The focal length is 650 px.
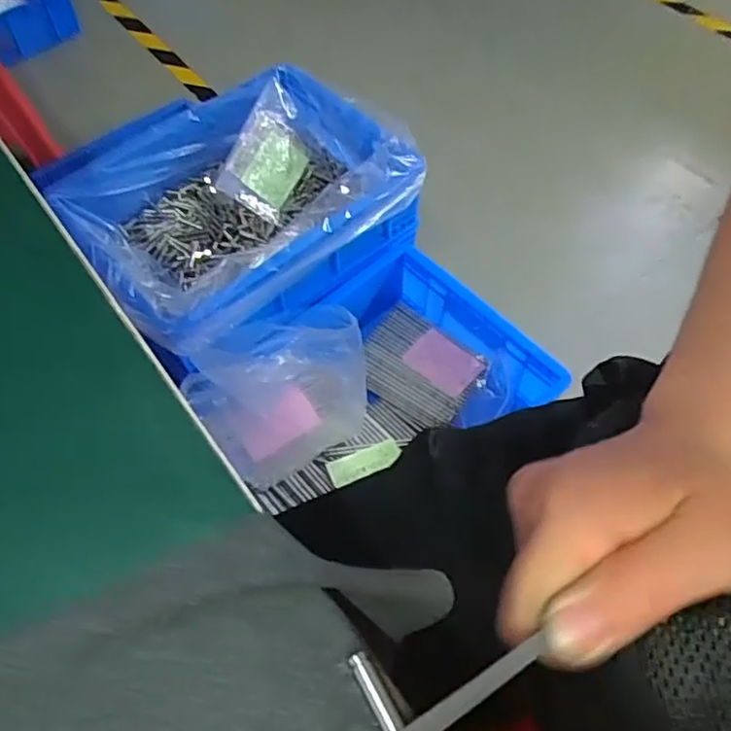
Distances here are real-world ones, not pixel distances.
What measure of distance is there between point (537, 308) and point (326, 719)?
1111mm

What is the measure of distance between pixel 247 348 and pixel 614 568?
0.545m

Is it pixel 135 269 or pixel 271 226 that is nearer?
pixel 135 269

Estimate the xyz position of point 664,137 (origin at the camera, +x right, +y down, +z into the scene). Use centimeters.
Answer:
(76.9, -58.6, 167.7)

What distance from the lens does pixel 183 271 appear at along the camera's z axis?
32.96 inches

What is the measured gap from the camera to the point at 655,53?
1.534m

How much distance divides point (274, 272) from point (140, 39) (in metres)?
0.853

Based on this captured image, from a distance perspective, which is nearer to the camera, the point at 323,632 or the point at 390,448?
the point at 323,632

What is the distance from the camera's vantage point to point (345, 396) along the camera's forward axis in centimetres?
80.7

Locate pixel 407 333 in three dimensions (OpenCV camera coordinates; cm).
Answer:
(5.9, -4.4, 91.3)

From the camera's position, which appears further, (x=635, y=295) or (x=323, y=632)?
(x=635, y=295)

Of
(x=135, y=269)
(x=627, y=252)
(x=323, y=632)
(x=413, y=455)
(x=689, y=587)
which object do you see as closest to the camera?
(x=323, y=632)

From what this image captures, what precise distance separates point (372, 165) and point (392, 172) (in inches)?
1.17

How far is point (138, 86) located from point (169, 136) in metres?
0.577

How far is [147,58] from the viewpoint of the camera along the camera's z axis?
50.71 inches

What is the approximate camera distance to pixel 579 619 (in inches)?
6.87

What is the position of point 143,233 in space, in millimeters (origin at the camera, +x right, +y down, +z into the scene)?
(-295, -175, 866)

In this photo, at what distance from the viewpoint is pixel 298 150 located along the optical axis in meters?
0.890

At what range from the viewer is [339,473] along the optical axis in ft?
2.640

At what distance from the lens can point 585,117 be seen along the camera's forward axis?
5.516ft

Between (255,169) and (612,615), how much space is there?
0.773 m

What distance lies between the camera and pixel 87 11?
1.249 meters

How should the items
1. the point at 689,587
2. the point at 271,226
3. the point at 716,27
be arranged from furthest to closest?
the point at 716,27 → the point at 271,226 → the point at 689,587
